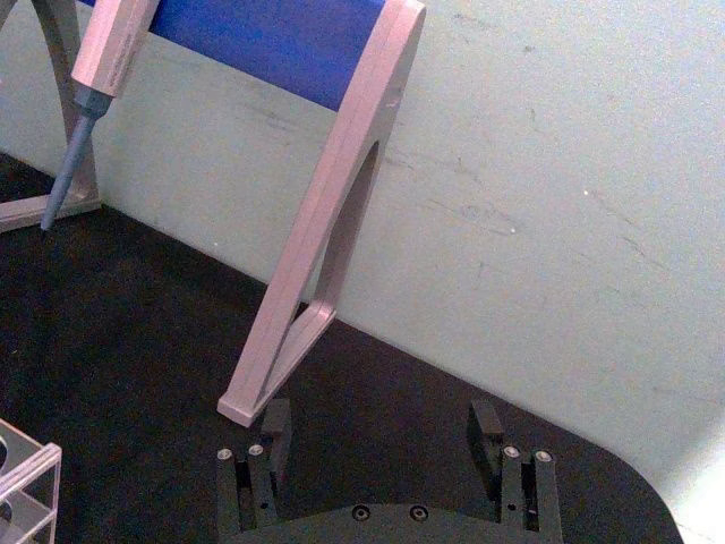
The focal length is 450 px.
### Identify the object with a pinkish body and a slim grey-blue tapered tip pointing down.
Possibly a pipette or similar handheld tool

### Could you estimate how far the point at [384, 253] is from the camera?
16.4 in

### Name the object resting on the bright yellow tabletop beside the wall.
The tabletop is black; a pinkish stand rests on it.

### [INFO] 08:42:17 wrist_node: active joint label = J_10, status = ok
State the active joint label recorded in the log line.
The active joint label recorded is J_10.

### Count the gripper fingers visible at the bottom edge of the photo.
Two

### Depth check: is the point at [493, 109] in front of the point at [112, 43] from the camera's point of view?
No

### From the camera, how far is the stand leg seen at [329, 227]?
10.5 in

